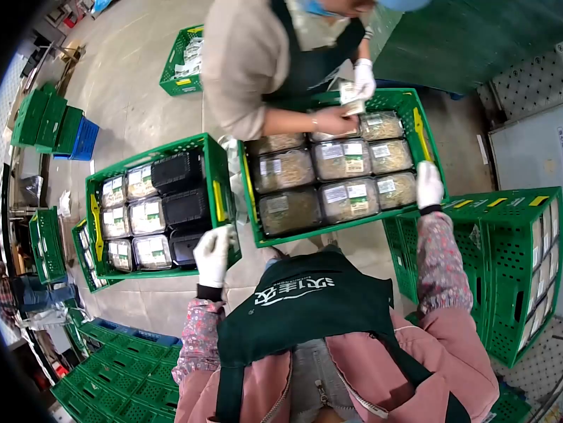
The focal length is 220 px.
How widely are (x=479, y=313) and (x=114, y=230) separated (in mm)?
1529

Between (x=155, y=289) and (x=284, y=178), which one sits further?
(x=155, y=289)

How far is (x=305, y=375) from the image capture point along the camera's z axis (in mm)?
192

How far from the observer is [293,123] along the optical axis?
1.478 feet

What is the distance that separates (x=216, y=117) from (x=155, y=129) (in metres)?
1.464

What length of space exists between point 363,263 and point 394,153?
933 millimetres

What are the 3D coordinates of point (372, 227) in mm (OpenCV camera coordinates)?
(604, 113, 1361)

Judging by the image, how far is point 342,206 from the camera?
2.069 ft

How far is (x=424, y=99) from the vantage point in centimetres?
135.3

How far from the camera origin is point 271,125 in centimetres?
45.6

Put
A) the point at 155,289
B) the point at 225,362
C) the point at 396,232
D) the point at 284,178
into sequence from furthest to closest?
the point at 155,289 > the point at 396,232 > the point at 284,178 > the point at 225,362

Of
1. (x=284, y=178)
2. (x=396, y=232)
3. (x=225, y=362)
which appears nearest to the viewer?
(x=225, y=362)

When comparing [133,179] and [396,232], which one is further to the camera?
[396,232]

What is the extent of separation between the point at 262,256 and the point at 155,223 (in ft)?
2.749

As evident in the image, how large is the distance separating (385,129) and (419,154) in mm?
159

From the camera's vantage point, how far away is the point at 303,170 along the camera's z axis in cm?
63.9

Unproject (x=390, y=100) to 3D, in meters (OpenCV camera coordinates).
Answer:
(0.378, -0.399, 0.628)

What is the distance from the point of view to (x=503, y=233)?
387mm

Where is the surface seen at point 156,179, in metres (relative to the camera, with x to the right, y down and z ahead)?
(-0.400, -0.097, 0.599)

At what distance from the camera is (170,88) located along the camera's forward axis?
1375 mm

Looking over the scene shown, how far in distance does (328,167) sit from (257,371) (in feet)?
1.855

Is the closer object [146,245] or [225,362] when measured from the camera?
[225,362]

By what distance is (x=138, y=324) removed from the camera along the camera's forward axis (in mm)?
1474
